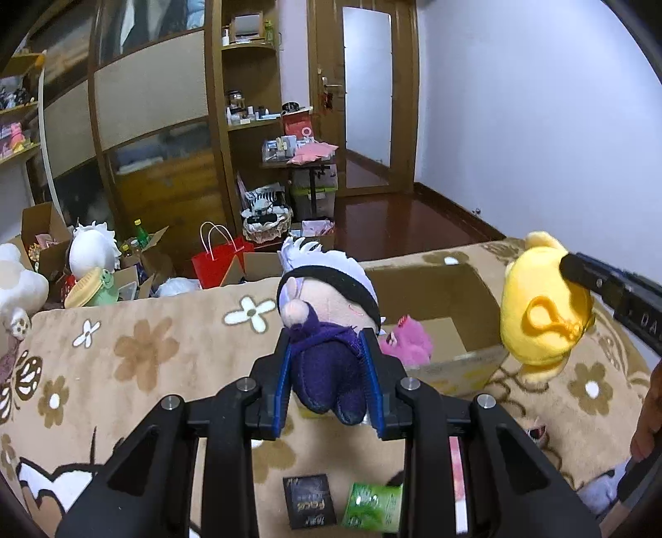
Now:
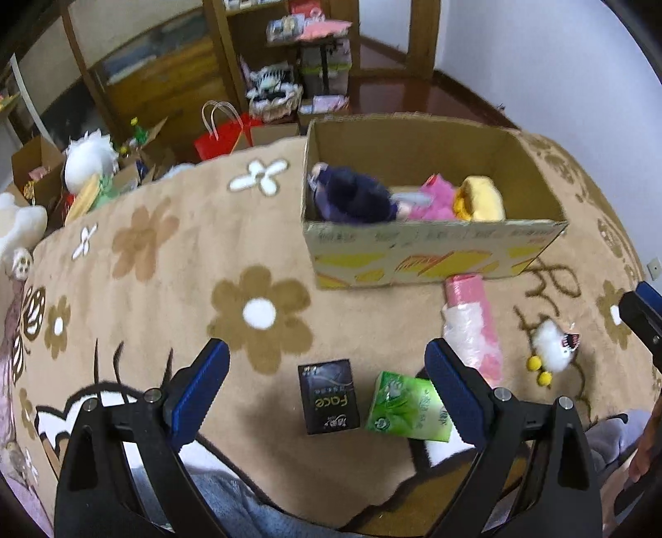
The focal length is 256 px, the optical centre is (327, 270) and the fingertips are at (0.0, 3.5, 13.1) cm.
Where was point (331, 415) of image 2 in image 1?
[311, 515]
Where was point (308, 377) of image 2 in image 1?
[291, 487]
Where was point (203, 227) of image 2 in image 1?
[201, 353]
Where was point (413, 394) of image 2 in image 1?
[381, 498]
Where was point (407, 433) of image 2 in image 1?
[377, 528]
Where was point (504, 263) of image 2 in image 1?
[463, 385]
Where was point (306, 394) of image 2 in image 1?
[290, 499]
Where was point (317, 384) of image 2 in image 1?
[299, 492]
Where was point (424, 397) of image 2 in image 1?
[391, 500]
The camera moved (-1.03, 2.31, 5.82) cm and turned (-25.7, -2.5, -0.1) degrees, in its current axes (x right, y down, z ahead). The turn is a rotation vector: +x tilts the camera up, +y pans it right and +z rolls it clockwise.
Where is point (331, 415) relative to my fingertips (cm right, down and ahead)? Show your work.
In image 1: (311, 515)
Lens distortion: too large to triangulate
Depth ~ 18.6 cm
Right of the camera ~ 0.3 cm
Down from the camera ~ 11.9 cm
From the fingertips = (right, down, depth) - fingertips = (0.3, 11.9, 18.6) - (0.0, 3.5, 13.1) = (0.3, 8.4, 5.5) cm
Between the fingers? no
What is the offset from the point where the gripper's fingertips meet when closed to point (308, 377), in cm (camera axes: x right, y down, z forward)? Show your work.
In image 1: (291, 487)
Lens distortion: too large to triangulate
Depth ~ 20.1 cm
Right of the camera ~ -1.7 cm
Down from the camera ~ 9.0 cm
From the fingertips = (right, down, depth) - fingertips = (-1.7, 9.0, 20.1) - (0.0, 3.5, 13.1) = (-1.7, 5.5, 7.0) cm
Between the fingers? no
